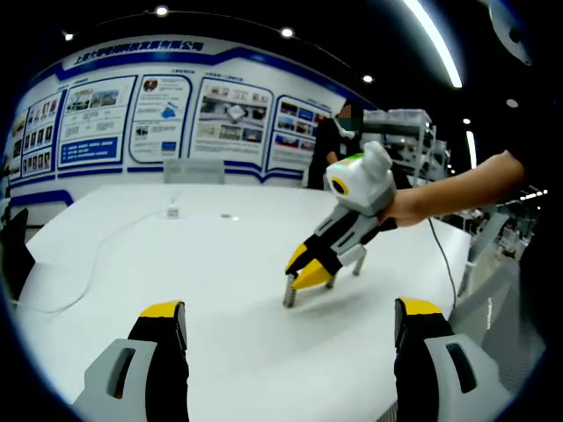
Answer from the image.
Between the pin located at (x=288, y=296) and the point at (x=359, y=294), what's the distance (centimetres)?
13.8 centimetres

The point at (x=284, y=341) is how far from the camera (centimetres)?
18.8 centimetres

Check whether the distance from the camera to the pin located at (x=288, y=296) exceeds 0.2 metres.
yes

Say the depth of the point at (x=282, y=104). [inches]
86.4 inches

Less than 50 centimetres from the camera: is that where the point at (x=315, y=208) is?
no

